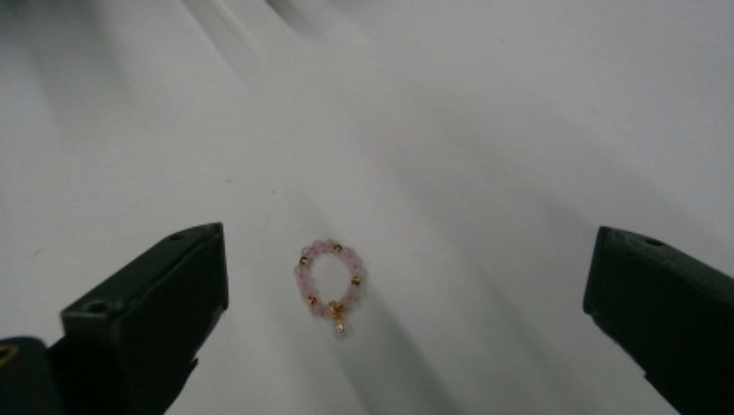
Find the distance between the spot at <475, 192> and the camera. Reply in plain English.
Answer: Estimated at 5.7 inches.
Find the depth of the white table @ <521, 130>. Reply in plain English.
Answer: The camera is 6.1 inches from the white table @ <521, 130>.
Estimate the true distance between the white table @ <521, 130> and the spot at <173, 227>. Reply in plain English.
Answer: About 6.0 inches.
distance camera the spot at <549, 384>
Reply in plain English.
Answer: Maybe 4.5 inches.
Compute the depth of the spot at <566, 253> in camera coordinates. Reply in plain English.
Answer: About 5.1 inches from the camera.
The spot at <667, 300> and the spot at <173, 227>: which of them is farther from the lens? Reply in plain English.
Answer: I think the spot at <173, 227>.
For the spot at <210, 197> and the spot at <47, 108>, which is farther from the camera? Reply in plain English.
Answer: The spot at <47, 108> is further.
